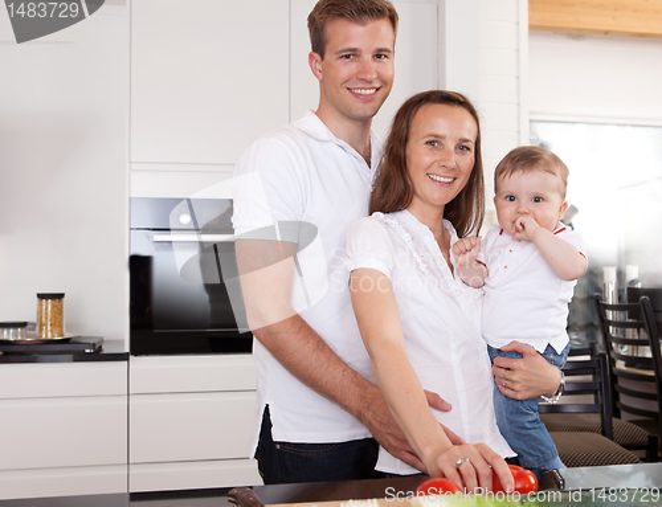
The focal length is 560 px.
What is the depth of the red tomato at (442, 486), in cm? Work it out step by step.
Opposite edges: (416, 492), (461, 489)
Real size: about 5.1 cm
Size in the image = sqrt((461 - 416)^2 + (492 - 489)^2) = 45 px
Depth = focal length * real size / size in the image = 560 * 5.1 / 45 = 63.5 cm
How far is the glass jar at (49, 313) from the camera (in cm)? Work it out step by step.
Opposite edges: (50, 293), (50, 338)
Real size: about 19.8 cm
Size in the image = 338 - 293 = 45 px
Depth = focal length * real size / size in the image = 560 * 19.8 / 45 = 246.4 cm
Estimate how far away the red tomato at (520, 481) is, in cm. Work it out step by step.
Opposite edges: (492, 479), (537, 480)
Real size: about 5.6 cm
Size in the image = sqrt((537 - 492)^2 + (480 - 479)^2) = 45 px
Depth = focal length * real size / size in the image = 560 * 5.6 / 45 = 69.7 cm
